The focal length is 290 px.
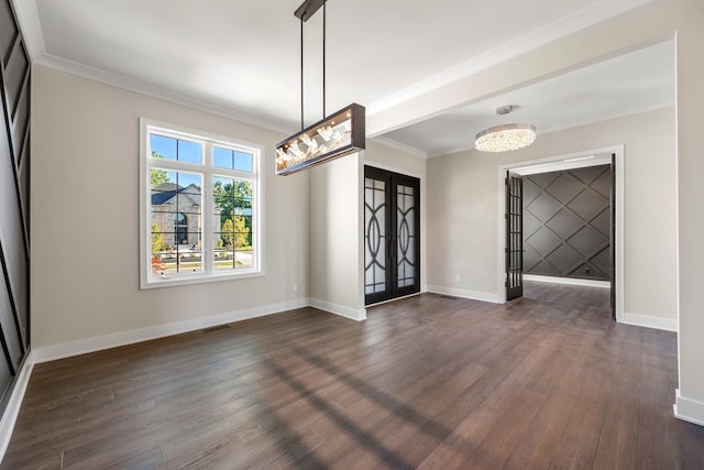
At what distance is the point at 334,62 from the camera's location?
2986 millimetres

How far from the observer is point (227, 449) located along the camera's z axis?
1.74 meters

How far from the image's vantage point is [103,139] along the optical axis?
322 cm

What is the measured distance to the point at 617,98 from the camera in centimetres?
373

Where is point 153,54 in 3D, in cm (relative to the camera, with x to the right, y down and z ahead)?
(-195, -177, 284)

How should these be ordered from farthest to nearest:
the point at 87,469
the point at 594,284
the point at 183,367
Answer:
1. the point at 594,284
2. the point at 183,367
3. the point at 87,469

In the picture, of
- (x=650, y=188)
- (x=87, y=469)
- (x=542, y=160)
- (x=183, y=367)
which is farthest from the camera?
(x=542, y=160)

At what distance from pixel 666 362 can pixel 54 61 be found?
6.79 m

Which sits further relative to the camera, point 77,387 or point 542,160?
point 542,160

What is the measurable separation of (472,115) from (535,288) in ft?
15.5

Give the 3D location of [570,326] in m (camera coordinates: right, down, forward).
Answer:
(3.04, 1.27, 4.05)

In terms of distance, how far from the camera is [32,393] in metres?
2.32

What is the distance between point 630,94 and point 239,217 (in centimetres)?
544

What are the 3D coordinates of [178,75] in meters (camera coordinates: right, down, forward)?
(-1.92, -1.77, 3.21)

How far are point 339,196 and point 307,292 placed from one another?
1.79 metres

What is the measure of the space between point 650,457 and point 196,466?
8.46 ft

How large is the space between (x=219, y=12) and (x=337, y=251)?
3230 millimetres

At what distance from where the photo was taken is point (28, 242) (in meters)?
2.72

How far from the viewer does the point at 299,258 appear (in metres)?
4.99

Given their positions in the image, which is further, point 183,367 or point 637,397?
point 183,367

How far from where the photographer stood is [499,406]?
7.10 ft

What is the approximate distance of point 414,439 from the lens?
1.81m

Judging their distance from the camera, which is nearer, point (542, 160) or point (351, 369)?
point (351, 369)
